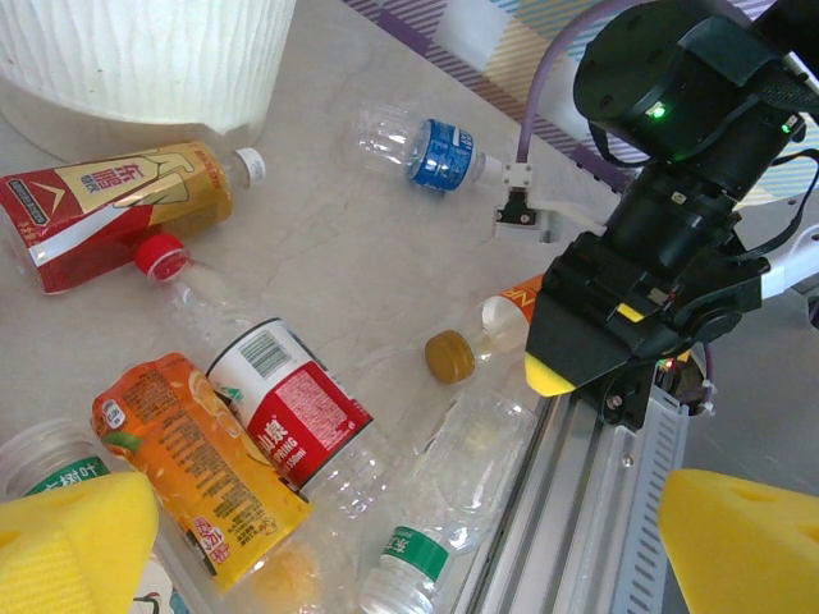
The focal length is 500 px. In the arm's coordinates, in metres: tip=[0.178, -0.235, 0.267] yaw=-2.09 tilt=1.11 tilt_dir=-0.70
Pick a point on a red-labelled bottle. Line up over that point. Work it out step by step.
Red-labelled bottle: pixel (288, 403)
Where the gripper would land: (253, 611)
Error right in the image: about -0.003 m
Error up in the image: about 0.101 m
Image right, in the arm's axes = (cos(yaw), sin(yaw)) = (cos(-2.09), sin(-2.09)) = (-0.496, -0.868)
Image up, in the arm's axes = (-sin(yaw), cos(yaw)) = (0.868, -0.496)
Move = error right * image right + error up * image up = -0.003 * (-0.496, -0.868) + 0.101 * (0.868, -0.496) = (0.089, -0.047) m
Target = tip + move = (0.178, -0.235) + (0.089, -0.047) = (0.267, -0.282) m
Distance to move = sqrt(0.089^2 + (-0.047)^2) = 0.101 m
Lined up before moving (within 0.02 m)? 0.101 >= 0.02, so no
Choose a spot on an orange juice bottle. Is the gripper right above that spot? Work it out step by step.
Orange juice bottle: pixel (192, 472)
Where the gripper would land: (253, 611)
Error right in the image: about -0.047 m
Error up in the image: about 0.057 m
Image right, in the arm's axes = (cos(yaw), sin(yaw)) = (cos(-2.09), sin(-2.09)) = (-0.496, -0.868)
Image up, in the arm's axes = (-sin(yaw), cos(yaw)) = (0.868, -0.496)
Move = error right * image right + error up * image up = -0.047 * (-0.496, -0.868) + 0.057 * (0.868, -0.496) = (0.073, 0.013) m
Target = tip + move = (0.178, -0.235) + (0.073, 0.013) = (0.251, -0.222) m
Distance to move = sqrt(0.073^2 + 0.013^2) = 0.074 m
Lined up (within 0.02 m)? 0.074 >= 0.02, so no
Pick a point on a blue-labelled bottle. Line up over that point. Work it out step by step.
Blue-labelled bottle: pixel (442, 147)
Where the gripper would land: (253, 611)
Error right in the image: about 0.105 m
Error up in the image: about 0.380 m
Image right, in the arm's axes = (cos(yaw), sin(yaw)) = (cos(-2.09), sin(-2.09)) = (-0.496, -0.868)
Image up, in the arm's axes = (-sin(yaw), cos(yaw)) = (0.868, -0.496)
Move = error right * image right + error up * image up = 0.105 * (-0.496, -0.868) + 0.380 * (0.868, -0.496) = (0.278, -0.280) m
Target = tip + move = (0.178, -0.235) + (0.278, -0.280) = (0.456, -0.515) m
Distance to move = sqrt(0.278^2 + (-0.280)^2) = 0.395 m
Lined up before moving (within 0.02 m)? 0.395 >= 0.02, so no
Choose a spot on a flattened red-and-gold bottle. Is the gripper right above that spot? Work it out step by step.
Flattened red-and-gold bottle: pixel (115, 206)
Where the gripper would land: (253, 611)
Error right in the image: about -0.130 m
Error up in the image: about 0.213 m
Image right, in the arm's axes = (cos(yaw), sin(yaw)) = (cos(-2.09), sin(-2.09)) = (-0.496, -0.868)
Image up, in the arm's axes = (-sin(yaw), cos(yaw)) = (0.868, -0.496)
Move = error right * image right + error up * image up = -0.130 * (-0.496, -0.868) + 0.213 * (0.868, -0.496) = (0.249, 0.007) m
Target = tip + move = (0.178, -0.235) + (0.249, 0.007) = (0.427, -0.228) m
Distance to move = sqrt(0.249^2 + 0.007^2) = 0.249 m
Lined up (within 0.02 m)? 0.249 >= 0.02, so no
